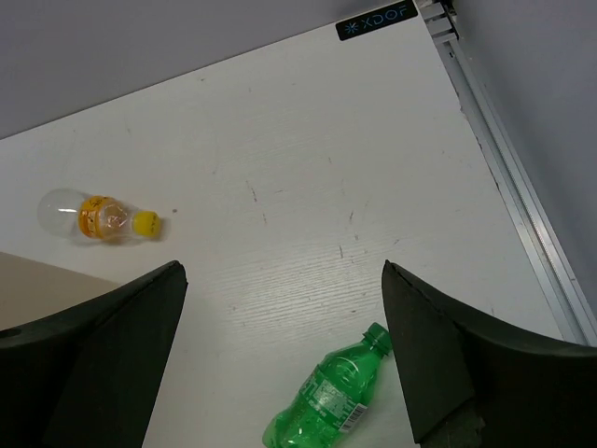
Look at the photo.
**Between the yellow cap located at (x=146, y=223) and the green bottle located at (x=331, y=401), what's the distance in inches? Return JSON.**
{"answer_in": 11.7}

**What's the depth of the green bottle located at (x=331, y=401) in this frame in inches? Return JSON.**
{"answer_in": 12.8}

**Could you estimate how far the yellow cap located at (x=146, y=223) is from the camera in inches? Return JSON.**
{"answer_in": 17.6}

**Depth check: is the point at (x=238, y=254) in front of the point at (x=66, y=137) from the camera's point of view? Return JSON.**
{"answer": true}

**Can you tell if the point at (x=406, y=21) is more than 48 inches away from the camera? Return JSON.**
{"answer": false}

